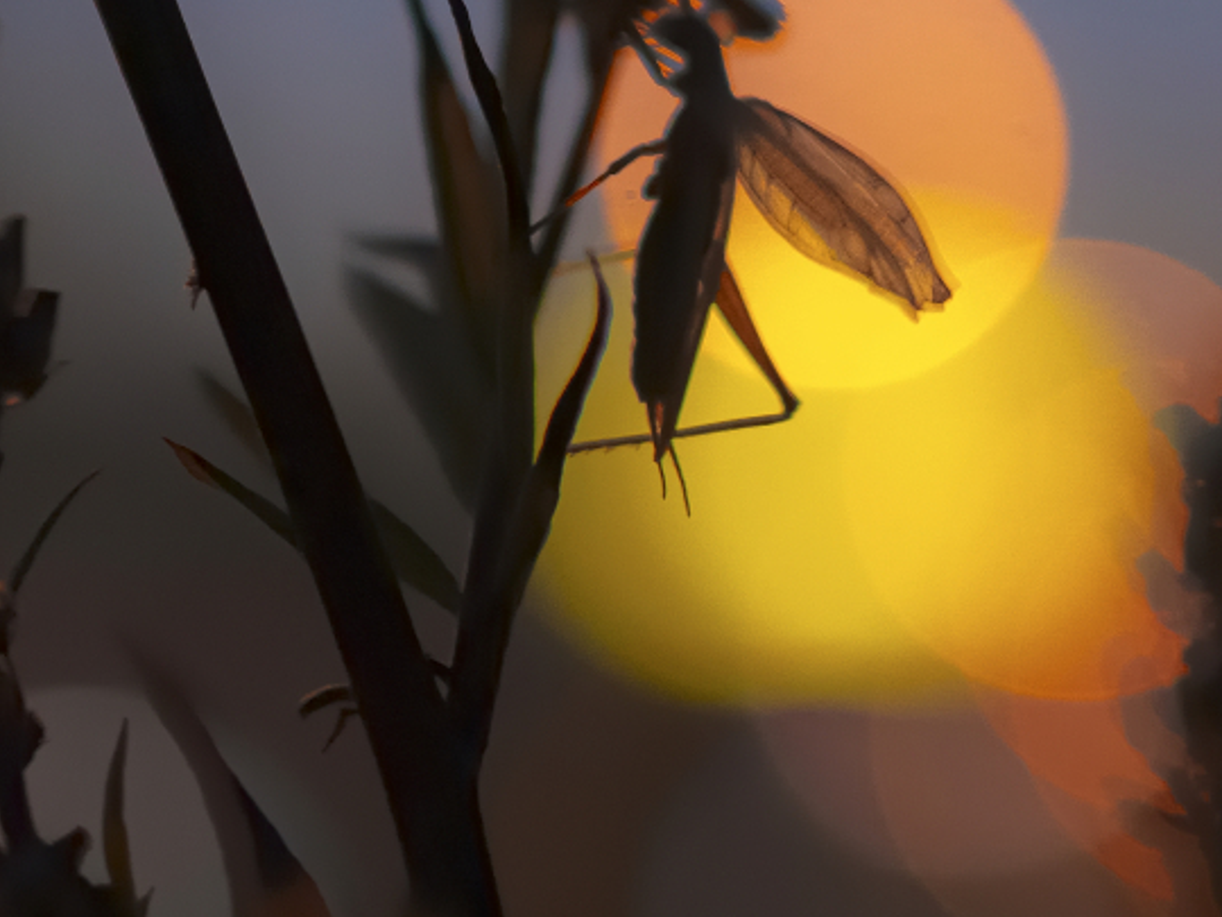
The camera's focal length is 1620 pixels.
Q1. Taking 4cm as the threshold, is the cricket silhouette beyond it from the camera?
A1. Yes.

Q2. Taking 11cm as the threshold, is the narrow leaf near 521,542 beyond it from the camera?
A2. No.

Q3. Taking 20cm as the threshold, is the spot at 290,386 beyond it from the camera?
A3. No.

Q4. Taking 20cm as the threshold, is the spot at 1216,632 beyond it from the camera?
A4. No.

Q5. Taking 20cm as the threshold, is the spot at 861,245 beyond it from the camera?
A5. No.

Q6. Taking 5cm as the threshold, is the spot at 709,175 beyond it from the camera?
A6. Yes.

Q7. For the log: distance between the cricket silhouette near 707,200 and the spot at 1216,632 (cm)?
A7. 5.8cm.

